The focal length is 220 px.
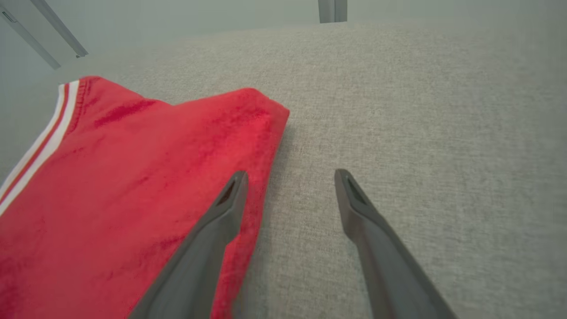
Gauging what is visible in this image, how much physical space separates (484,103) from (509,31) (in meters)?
0.135

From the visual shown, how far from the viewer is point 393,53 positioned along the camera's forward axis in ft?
0.661

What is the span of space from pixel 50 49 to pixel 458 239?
1.293 metres

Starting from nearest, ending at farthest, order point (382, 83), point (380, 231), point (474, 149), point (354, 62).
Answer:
point (380, 231), point (474, 149), point (382, 83), point (354, 62)

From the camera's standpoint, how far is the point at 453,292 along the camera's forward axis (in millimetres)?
89

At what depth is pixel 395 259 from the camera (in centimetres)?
6.4

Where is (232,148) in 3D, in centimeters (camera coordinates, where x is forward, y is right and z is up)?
(12.9, -2.9, 0.6)

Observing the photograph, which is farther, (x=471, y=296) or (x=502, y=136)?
(x=502, y=136)

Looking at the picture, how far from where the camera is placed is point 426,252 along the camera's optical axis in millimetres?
99

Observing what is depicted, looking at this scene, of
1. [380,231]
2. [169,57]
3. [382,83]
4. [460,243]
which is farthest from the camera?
[169,57]

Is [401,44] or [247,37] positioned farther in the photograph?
[247,37]

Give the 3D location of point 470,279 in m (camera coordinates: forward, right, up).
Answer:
(0.090, 0.081, -0.052)

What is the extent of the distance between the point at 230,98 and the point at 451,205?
0.438 feet

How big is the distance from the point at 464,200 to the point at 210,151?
0.461ft

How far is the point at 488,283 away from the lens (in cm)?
8.8

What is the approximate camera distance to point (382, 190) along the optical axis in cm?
12.0

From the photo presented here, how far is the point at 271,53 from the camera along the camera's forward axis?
9.64 inches

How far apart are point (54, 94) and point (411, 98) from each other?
1.517ft

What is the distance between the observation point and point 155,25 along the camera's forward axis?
0.696 metres

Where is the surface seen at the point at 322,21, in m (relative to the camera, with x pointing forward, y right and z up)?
(0.560, 0.105, 0.356)

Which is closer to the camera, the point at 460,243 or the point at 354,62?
the point at 460,243

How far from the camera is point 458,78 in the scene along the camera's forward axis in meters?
0.164

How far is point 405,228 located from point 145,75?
31.7cm
